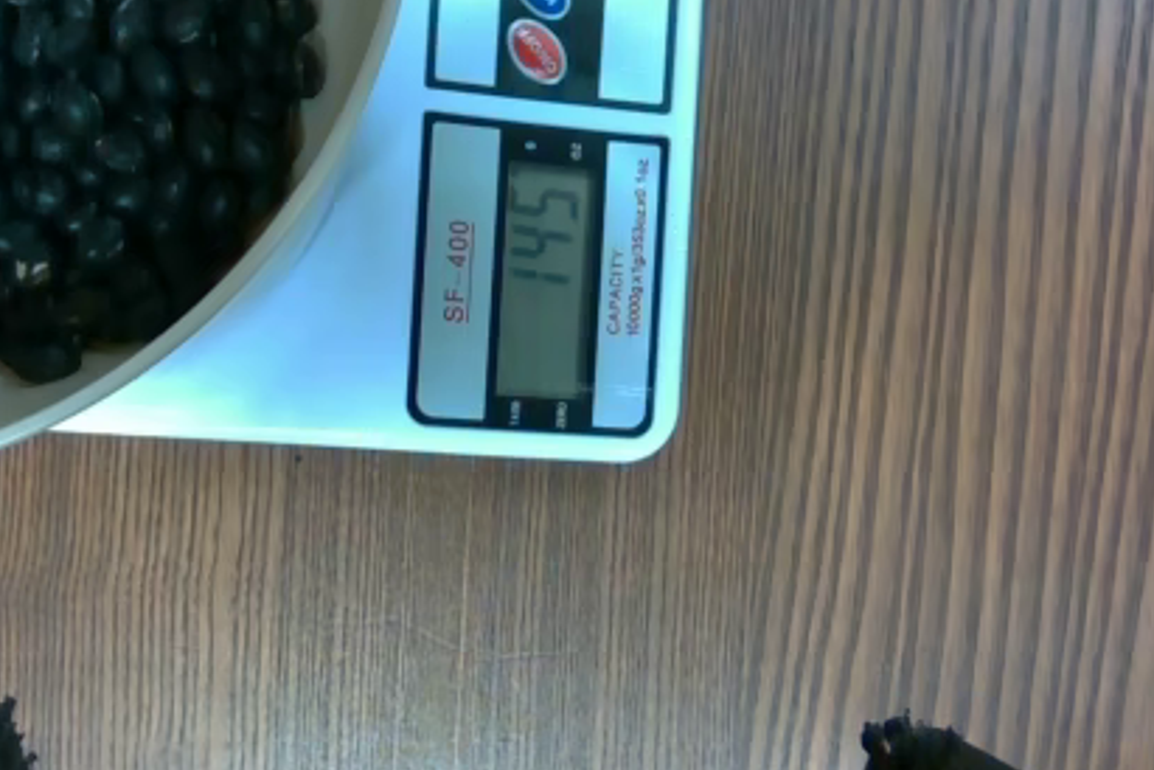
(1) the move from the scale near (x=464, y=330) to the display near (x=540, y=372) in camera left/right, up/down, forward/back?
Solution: 1.7 cm right, 0.9 cm down, 0.3 cm forward
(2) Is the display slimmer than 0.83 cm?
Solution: No
